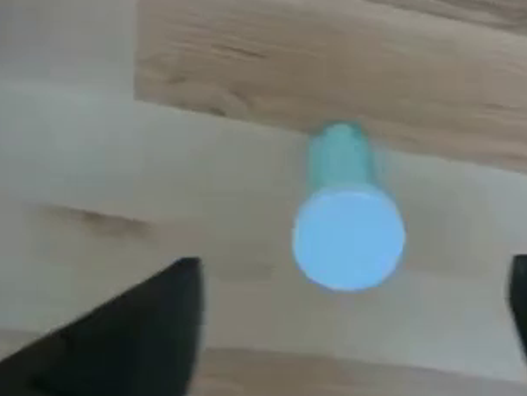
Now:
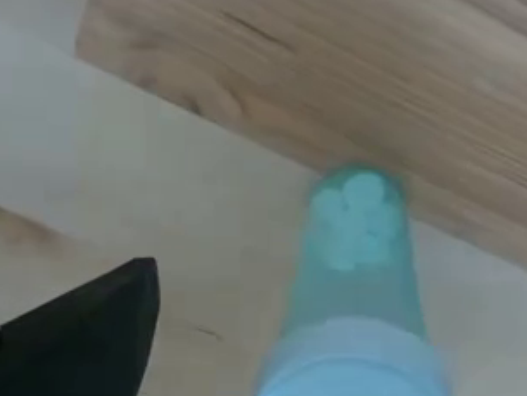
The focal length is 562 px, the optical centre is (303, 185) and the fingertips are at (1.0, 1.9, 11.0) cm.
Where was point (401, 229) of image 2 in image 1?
[369, 155]
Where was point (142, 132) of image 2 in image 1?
[187, 138]
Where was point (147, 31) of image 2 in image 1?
[176, 71]
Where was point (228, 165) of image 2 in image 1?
[248, 144]
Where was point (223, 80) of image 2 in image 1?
[232, 89]
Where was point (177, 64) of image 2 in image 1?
[200, 87]
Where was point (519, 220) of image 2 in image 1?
[445, 128]
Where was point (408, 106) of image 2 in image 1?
[351, 74]
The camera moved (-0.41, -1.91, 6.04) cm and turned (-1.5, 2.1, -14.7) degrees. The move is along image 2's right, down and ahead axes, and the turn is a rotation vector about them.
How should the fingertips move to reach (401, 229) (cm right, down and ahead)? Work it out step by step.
In image 1: (369, 155)
Lens distortion: small
With the camera's turn undone = (369, 155) rotated by (1.5, -2.1, 14.7) degrees = (356, 156)
Disparity in y = 156 - 229 = -73 px
Pixels from centre = 156 - 185 = -29 px
Depth = (focal length * move down - pixels from centre * move ahead) / disparity = (562 * (-1.91) - (-29) * 6.04) / (-73) = (-1073.42 - (-175.16)) / (-73) = -898.26 / (-73) = 12.3 cm
Right of the camera = (x - centre x) * depth / focal length = (401 - 303) * 12.3 / 562 = 2.1 cm
Down from the camera = (y - centre y) * depth / focal length = (229 - 185) * 12.3 / 562 = 1.0 cm
Offset = (right, down, depth) - fingertips = (2.1, 1.0, 12.3) - (1.0, 1.9, 11.0) = (1.1, -0.9, 1.3) cm
If I closed now, would that point be between the fingertips? no
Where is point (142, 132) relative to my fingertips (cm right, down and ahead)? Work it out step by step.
In image 1: (187, 138)
Lens distortion: small
With the camera's turn undone = (187, 138) rotated by (1.5, -2.1, 14.7) degrees = (183, 92)
Disparity in x = 183 - 142 = 41 px
Pixels from centre = 183 - 303 = -120 px
Depth = (focal length * move right - pixels from centre * move ahead) / disparity = (562 * (-0.41) - (-120) * 6.04) / 41 = (-230.42 - (-724.8)) / 41 = 494.38 / 41 = 12.1 cm
Right of the camera = (x - centre x) * depth / focal length = (142 - 303) * 12.1 / 562 = -3.5 cm
Down from the camera = (y - centre y) * depth / focal length = (132 - 185) * 12.1 / 562 = -1.1 cm
Offset = (right, down, depth) - fingertips = (-3.5, -1.1, 12.1) - (1.0, 1.9, 11.0) = (-4.5, -3.0, 1.1) cm
If I closed now, would that point be between the fingertips? no
